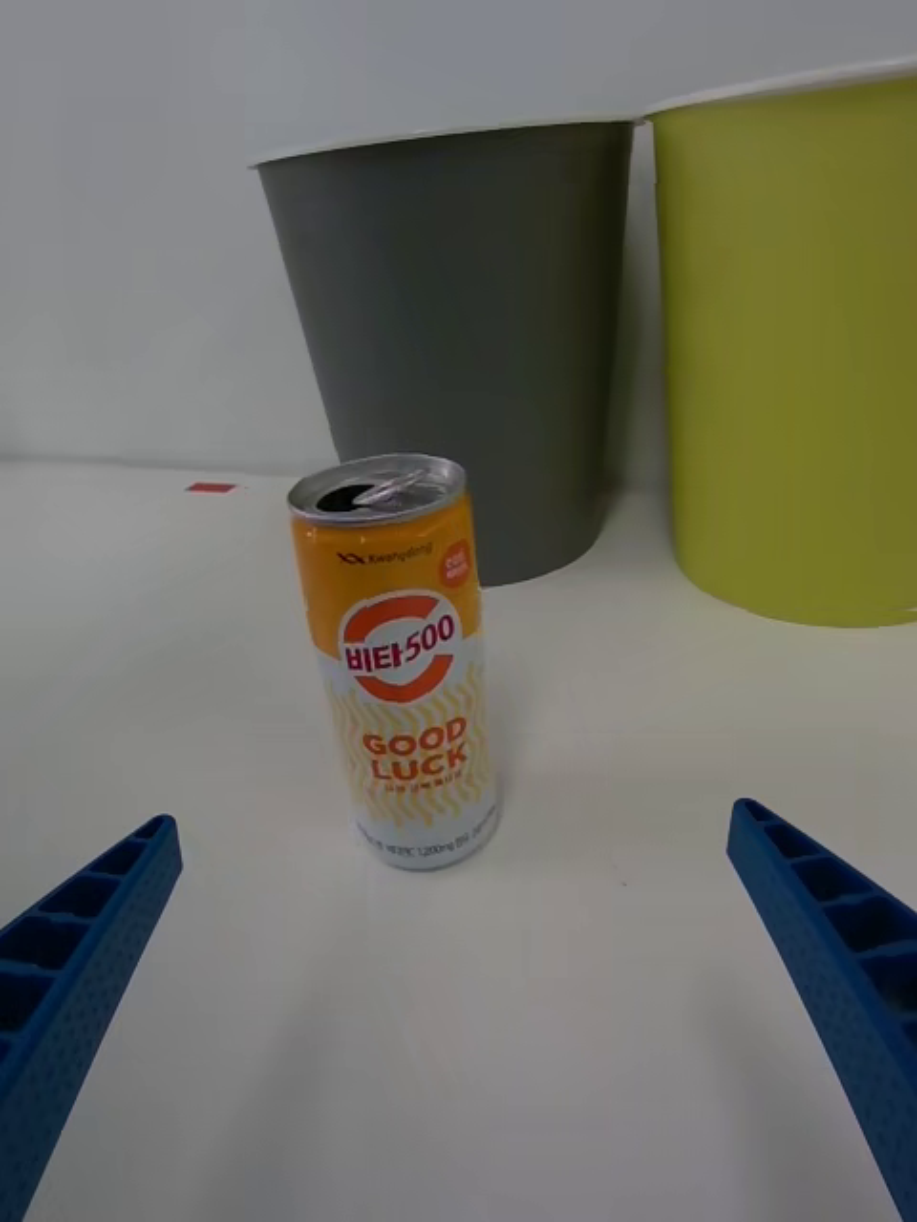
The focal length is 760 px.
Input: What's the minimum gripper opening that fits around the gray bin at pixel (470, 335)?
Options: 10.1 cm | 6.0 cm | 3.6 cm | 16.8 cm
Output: 16.8 cm
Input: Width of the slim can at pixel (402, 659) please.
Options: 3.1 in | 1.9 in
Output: 1.9 in
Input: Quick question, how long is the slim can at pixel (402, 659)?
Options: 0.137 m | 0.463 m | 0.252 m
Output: 0.137 m
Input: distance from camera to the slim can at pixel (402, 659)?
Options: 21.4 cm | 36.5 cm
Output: 21.4 cm
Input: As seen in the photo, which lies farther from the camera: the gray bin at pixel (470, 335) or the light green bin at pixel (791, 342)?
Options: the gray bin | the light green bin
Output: the gray bin
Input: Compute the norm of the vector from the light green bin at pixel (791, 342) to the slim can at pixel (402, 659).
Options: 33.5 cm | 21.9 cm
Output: 21.9 cm
